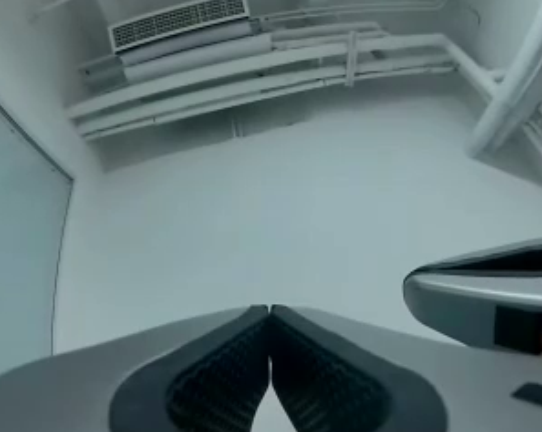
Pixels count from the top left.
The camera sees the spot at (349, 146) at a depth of 180.2cm.
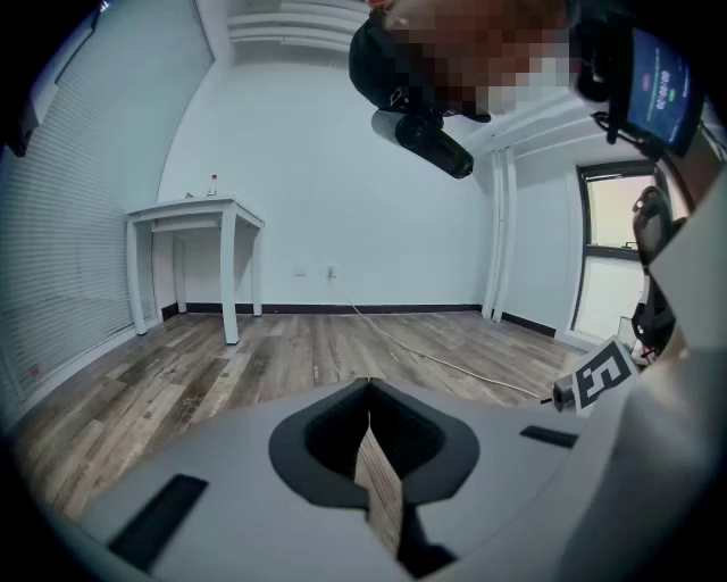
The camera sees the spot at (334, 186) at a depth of 128.2cm.
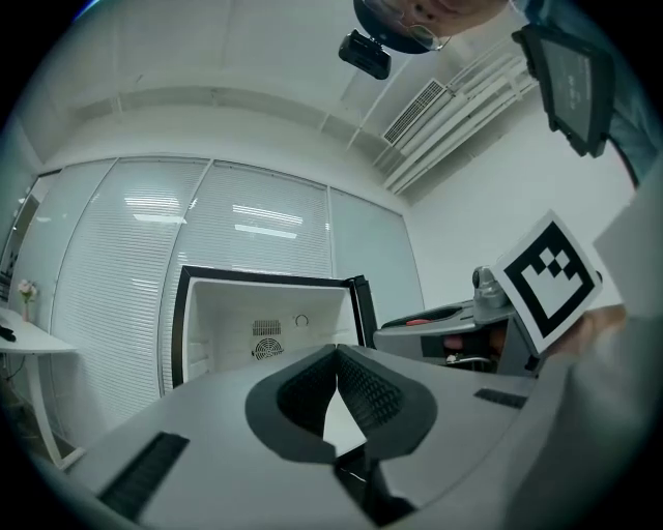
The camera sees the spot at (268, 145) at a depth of 125.7cm.
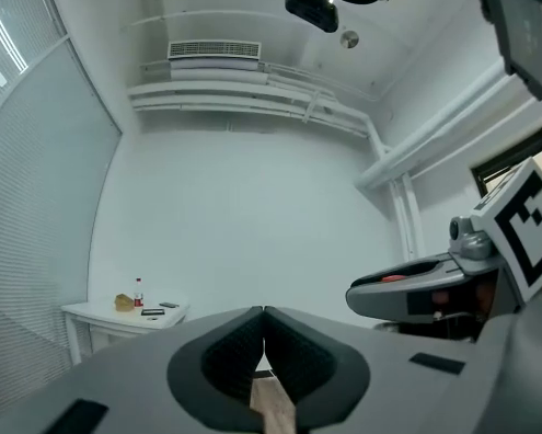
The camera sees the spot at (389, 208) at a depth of 206.2cm.
